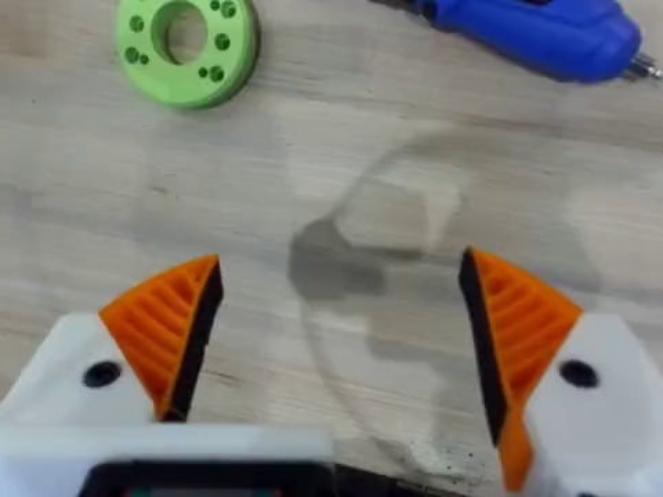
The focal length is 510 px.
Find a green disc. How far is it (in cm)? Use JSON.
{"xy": [198, 83], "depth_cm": 31.5}
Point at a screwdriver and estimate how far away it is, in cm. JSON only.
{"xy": [572, 39], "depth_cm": 26.0}
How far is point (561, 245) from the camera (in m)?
0.311
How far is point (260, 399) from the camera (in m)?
0.363
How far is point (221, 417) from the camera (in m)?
0.370
